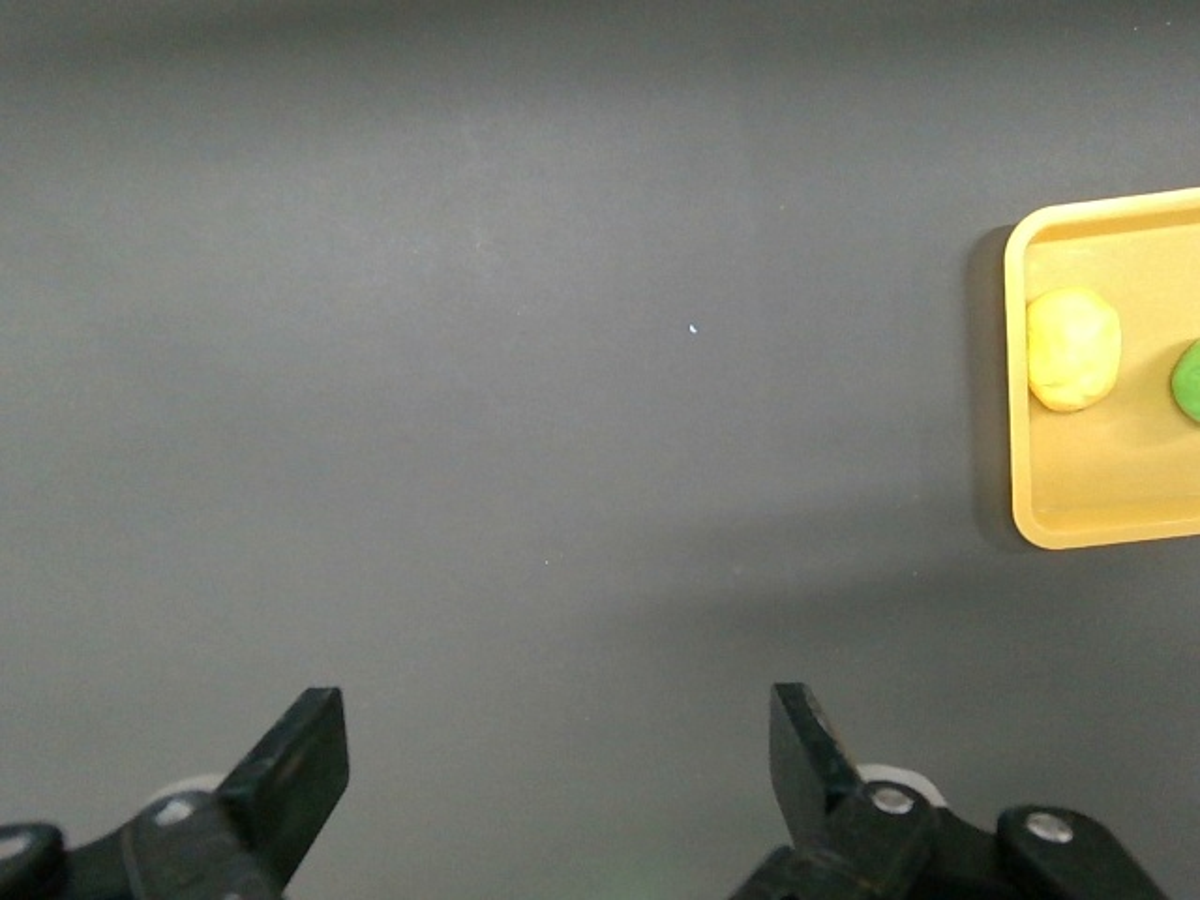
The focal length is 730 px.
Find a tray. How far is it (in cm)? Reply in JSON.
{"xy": [1088, 527], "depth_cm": 57.1}
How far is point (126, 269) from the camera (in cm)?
58.3
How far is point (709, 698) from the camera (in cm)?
63.0
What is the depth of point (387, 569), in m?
0.62
